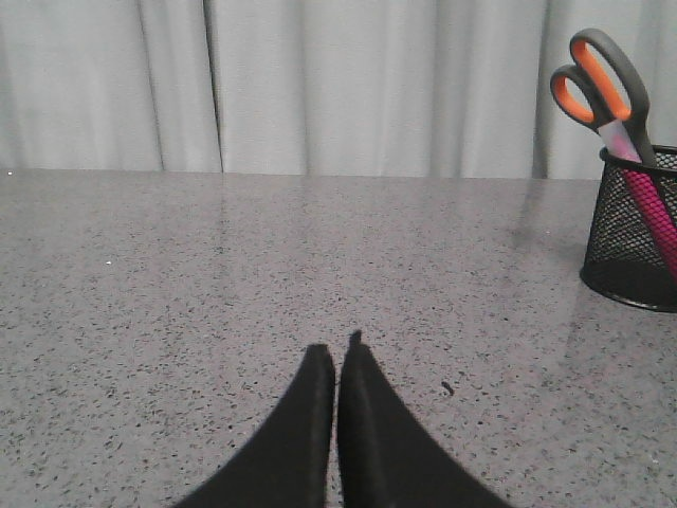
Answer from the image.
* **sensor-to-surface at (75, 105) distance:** 615 mm.
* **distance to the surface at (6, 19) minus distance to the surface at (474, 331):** 263 mm.
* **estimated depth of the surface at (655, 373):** 288 mm.
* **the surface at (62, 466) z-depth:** 214 mm.
